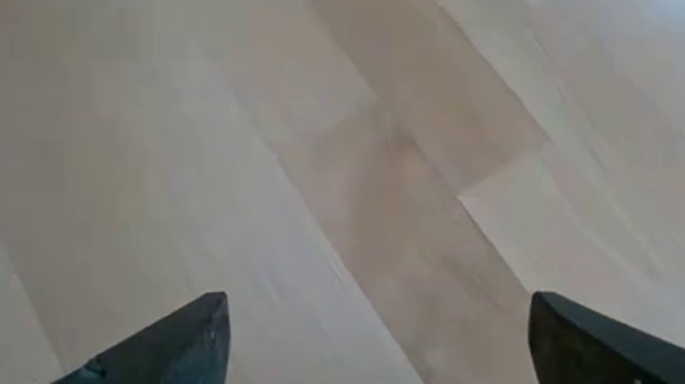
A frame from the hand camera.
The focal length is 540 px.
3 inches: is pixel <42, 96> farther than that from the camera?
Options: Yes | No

Yes

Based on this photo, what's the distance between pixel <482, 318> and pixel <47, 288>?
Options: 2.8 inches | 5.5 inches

5.5 inches

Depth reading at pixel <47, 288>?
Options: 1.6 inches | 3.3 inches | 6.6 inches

6.6 inches

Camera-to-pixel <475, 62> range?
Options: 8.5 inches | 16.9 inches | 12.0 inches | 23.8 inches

8.5 inches

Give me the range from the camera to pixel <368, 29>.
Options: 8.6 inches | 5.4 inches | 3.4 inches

8.6 inches

